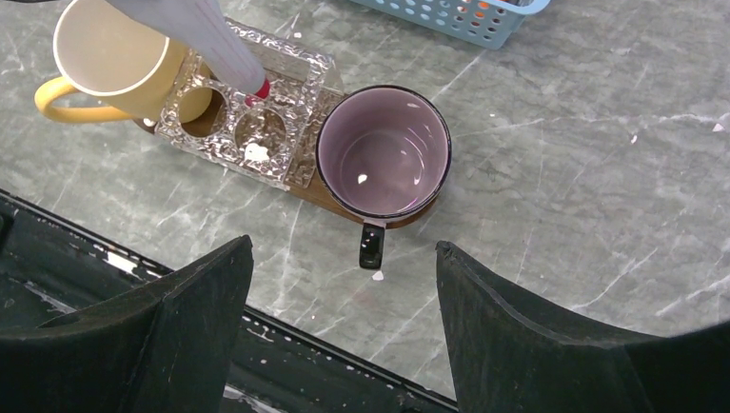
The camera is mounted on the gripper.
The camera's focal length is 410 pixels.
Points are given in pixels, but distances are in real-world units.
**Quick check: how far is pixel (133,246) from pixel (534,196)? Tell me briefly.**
Straight-line distance, pixel (133,246) to pixel (534,196): 0.376 m.

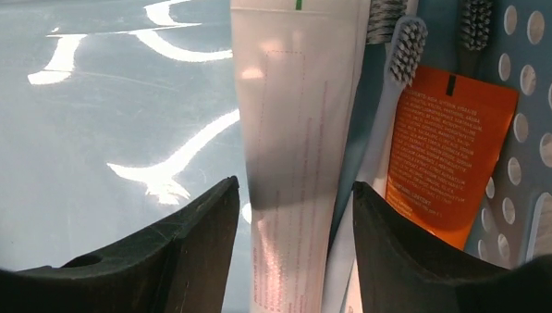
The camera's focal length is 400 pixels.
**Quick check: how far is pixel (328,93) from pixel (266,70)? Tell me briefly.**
Straight-line distance, pixel (328,93) to pixel (266,70): 0.019 m.

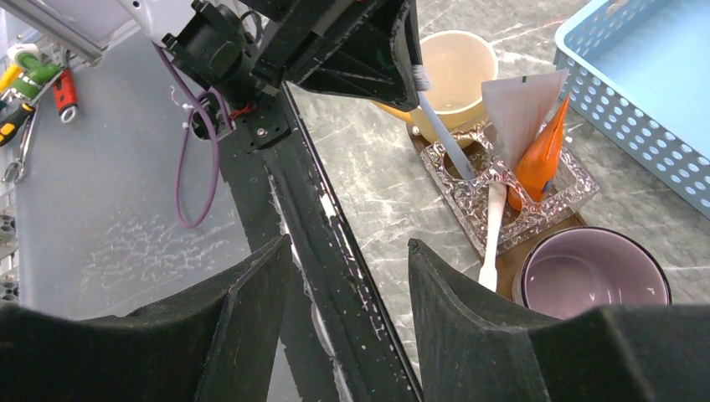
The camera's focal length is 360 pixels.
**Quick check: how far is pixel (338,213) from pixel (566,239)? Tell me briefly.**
Straight-line distance, pixel (338,213) to pixel (566,239): 0.247 m.

